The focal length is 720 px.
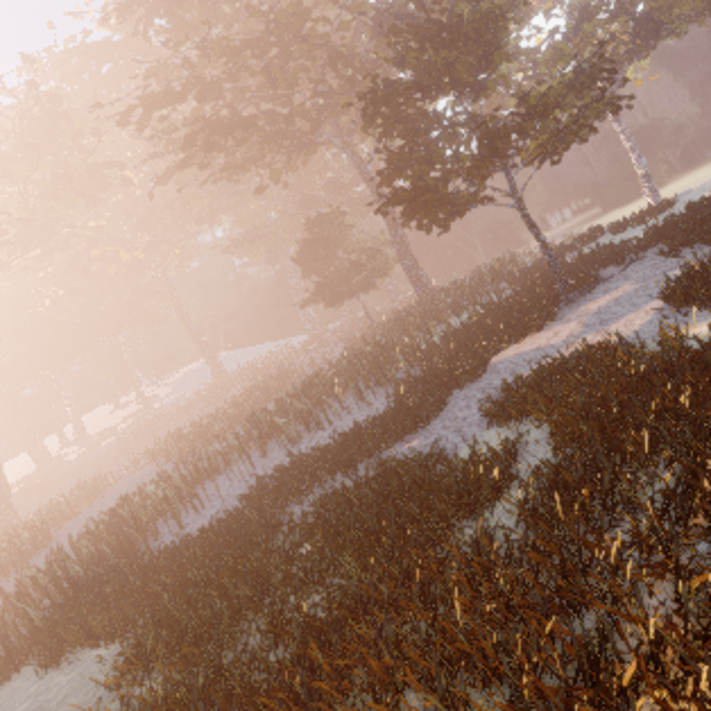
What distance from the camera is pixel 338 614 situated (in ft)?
26.5

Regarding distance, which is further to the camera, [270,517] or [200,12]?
[200,12]

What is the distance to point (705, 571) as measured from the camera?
18.8 feet

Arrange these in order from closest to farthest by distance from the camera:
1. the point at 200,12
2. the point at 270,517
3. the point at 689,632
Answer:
1. the point at 689,632
2. the point at 270,517
3. the point at 200,12

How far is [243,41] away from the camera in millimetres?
28380

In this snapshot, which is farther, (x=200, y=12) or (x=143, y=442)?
(x=143, y=442)

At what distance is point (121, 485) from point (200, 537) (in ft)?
91.5

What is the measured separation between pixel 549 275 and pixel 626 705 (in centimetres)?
2028

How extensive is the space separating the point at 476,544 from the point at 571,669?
99.7 inches

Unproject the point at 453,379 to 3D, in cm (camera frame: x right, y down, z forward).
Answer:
(221, 40, 1673)

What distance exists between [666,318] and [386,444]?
580 centimetres

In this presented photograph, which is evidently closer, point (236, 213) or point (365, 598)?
point (365, 598)

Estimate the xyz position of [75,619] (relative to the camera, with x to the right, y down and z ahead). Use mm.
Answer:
(-5193, 4707, 14513)

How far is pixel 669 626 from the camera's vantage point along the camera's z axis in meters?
4.73

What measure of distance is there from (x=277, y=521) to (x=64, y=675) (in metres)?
3.94

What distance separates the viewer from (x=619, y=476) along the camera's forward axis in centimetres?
796

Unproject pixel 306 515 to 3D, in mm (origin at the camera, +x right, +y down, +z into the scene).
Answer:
(-807, 2489, 12600)

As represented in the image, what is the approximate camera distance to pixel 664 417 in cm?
826

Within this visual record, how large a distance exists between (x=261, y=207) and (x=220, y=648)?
5012 centimetres

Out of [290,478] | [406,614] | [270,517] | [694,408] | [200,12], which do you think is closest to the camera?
[406,614]

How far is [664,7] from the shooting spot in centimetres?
3221

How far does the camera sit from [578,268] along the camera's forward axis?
911 inches

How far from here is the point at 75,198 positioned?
43092 millimetres
